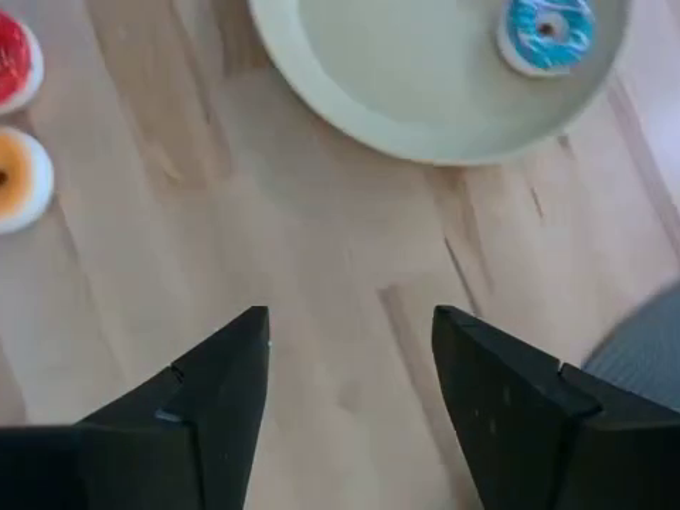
To reach the blue donut, which way would the cream plate located at (418, 85) need to slide across the image, right or left?
=> Right
For the gripper to back away from the blue donut, is the correct image-space direction up or down?
=> Down
